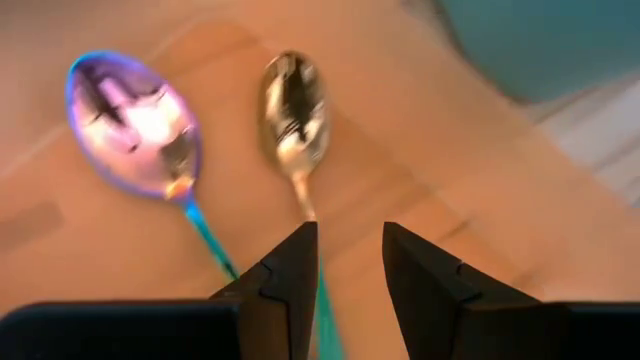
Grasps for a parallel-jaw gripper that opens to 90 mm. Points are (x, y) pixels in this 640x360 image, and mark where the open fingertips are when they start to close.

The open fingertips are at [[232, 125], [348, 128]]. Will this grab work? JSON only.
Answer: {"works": true}

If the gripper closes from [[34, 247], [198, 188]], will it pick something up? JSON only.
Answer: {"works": false, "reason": "slips"}

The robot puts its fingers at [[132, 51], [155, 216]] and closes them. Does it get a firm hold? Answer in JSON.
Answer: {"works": false, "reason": "slips"}

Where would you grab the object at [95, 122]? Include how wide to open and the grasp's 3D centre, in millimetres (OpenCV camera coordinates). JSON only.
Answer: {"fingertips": [[64, 161], [214, 106]], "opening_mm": 63, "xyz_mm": [-76, -21, 137]}

